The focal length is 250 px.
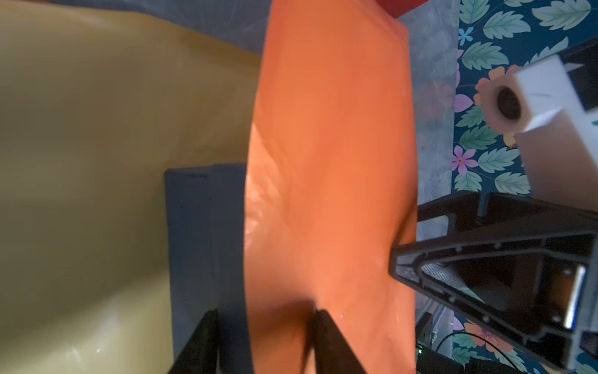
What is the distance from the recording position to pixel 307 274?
0.083 metres

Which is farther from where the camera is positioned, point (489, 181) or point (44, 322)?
point (489, 181)

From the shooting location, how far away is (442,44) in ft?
1.501

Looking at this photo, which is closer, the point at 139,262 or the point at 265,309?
the point at 265,309

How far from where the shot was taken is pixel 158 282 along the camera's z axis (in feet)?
0.376

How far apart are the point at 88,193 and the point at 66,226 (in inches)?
0.55

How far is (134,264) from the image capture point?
0.106 m

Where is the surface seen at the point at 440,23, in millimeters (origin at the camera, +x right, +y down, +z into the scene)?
(230, -253, 438)

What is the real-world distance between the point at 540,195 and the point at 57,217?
0.800 ft

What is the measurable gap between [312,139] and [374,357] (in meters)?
0.120

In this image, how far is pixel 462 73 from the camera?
594 millimetres

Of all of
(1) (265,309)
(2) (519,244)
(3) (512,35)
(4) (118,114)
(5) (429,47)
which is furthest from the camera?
(3) (512,35)

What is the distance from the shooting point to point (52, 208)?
0.082 metres

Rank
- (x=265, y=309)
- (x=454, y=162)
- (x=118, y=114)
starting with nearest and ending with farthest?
1. (x=265, y=309)
2. (x=118, y=114)
3. (x=454, y=162)

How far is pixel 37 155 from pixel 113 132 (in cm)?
2.6

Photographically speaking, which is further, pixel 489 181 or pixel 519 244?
pixel 489 181

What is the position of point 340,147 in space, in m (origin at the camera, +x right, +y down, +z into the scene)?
(0.014, -0.013, 0.090)

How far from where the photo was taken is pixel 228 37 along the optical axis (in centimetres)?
13.3

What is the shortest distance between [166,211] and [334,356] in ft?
0.304

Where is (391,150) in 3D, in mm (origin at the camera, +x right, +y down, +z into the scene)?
(45, -17, 130)

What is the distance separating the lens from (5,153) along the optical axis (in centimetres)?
7.2

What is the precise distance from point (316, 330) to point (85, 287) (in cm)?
9.5

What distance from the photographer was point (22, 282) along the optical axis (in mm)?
77
